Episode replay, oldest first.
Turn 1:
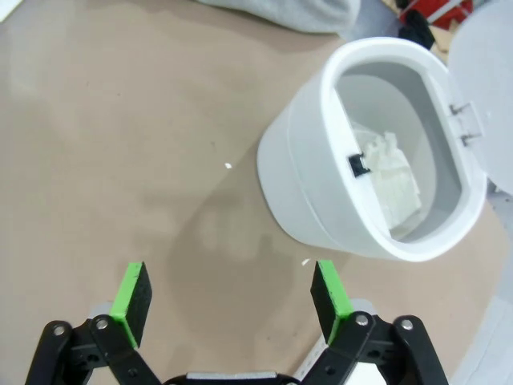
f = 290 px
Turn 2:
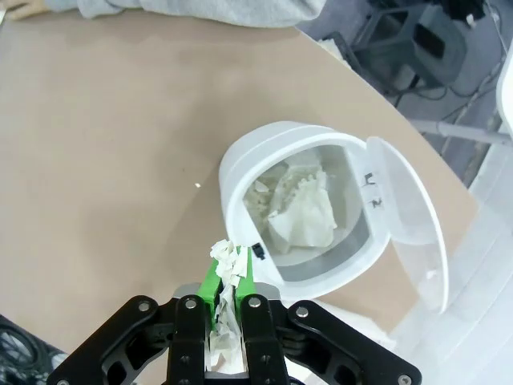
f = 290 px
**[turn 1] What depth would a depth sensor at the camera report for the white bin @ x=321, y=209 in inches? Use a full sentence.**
The z-distance from the camera to the white bin @ x=321, y=209 is 6.7 inches.

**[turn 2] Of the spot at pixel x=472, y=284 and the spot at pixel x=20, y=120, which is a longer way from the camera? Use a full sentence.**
When the spot at pixel x=472, y=284 and the spot at pixel x=20, y=120 are compared by camera distance, the farther is the spot at pixel x=472, y=284.

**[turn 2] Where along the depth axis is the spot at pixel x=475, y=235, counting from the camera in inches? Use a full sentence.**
The z-distance from the camera to the spot at pixel x=475, y=235 is 49.5 inches.

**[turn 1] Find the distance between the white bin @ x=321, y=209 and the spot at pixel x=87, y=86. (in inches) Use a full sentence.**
From the white bin @ x=321, y=209 to the spot at pixel x=87, y=86 it is 9.3 inches.

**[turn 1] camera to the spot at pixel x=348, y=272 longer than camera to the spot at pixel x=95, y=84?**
Yes.

